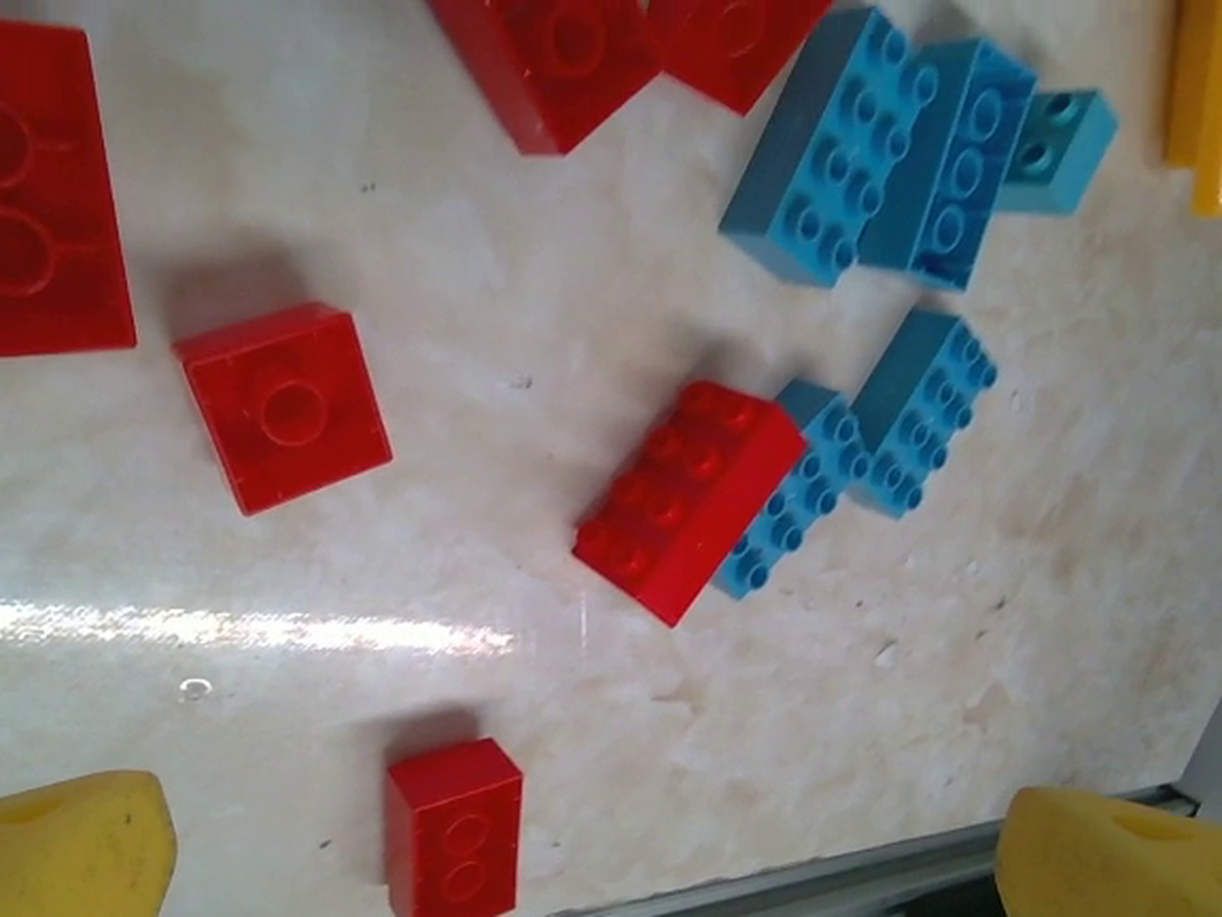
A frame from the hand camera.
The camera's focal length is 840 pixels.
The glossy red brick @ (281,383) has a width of 3 cm.
